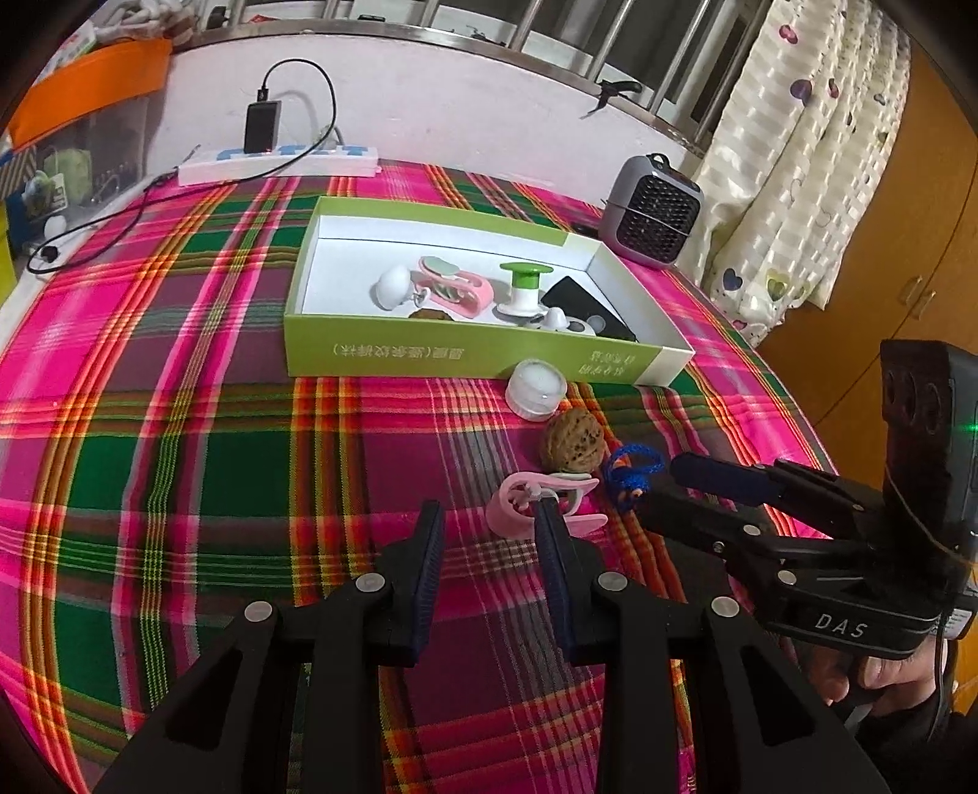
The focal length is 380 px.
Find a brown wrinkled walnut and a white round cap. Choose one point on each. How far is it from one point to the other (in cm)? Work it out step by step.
Brown wrinkled walnut: at (575, 440), depth ≈ 15.3 cm
White round cap: at (536, 387), depth ≈ 17.5 cm
Offset in the image plane ≈ 2.7 cm
Depth offset = 17.5 − 15.3 = 2.2 cm
Straight-line distance = √(offset in the image plane² + depth offset²) = √(2.7² + 2.2²) = 3.5 cm
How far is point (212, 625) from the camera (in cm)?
8.3
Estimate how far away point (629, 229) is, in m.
0.382
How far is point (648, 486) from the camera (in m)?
0.154
